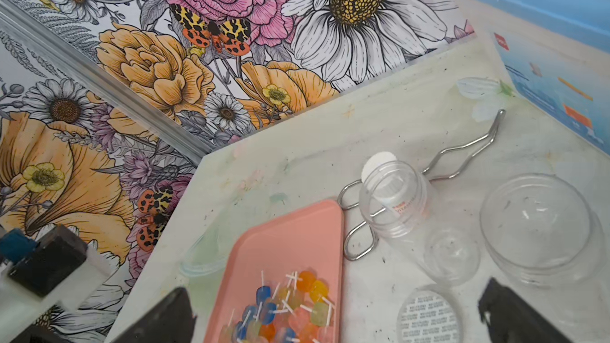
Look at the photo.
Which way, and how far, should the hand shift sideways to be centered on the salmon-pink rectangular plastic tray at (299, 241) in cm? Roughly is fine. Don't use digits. left by six centimetres
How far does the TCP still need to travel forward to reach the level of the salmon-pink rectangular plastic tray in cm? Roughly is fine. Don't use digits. twenty-five centimetres
